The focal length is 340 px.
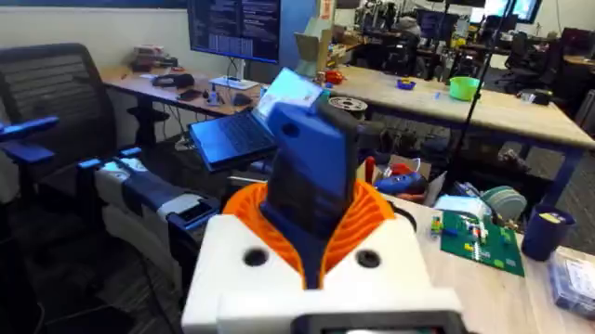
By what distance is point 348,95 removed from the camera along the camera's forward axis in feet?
6.742

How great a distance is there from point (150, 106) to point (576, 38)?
626.6cm

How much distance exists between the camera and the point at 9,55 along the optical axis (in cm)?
140.5

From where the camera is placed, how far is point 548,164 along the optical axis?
124.85 inches

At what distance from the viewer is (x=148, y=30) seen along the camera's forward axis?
231.0 centimetres

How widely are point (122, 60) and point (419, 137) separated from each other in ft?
7.594

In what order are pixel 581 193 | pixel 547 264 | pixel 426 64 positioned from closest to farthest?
pixel 547 264
pixel 581 193
pixel 426 64

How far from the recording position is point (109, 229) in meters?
0.524

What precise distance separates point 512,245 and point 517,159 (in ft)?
6.211

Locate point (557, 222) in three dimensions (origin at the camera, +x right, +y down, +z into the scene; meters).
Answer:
(0.491, 0.121, 0.655)

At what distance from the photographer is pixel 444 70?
453.8 centimetres

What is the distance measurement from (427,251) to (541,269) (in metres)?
0.225

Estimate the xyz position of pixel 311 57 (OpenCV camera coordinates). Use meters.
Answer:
(0.060, -0.676, 2.263)

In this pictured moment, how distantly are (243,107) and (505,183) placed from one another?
1516mm

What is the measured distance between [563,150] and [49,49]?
8.360ft

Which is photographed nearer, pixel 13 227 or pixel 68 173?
pixel 68 173

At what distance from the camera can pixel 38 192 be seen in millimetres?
1449

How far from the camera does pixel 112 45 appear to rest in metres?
2.112

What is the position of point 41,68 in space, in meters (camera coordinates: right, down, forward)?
(-1.159, -0.406, 1.505)

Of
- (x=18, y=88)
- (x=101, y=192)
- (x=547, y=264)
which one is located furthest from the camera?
(x=18, y=88)

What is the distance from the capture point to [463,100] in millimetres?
2197

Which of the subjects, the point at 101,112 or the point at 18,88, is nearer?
the point at 18,88

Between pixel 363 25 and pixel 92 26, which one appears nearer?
pixel 92 26
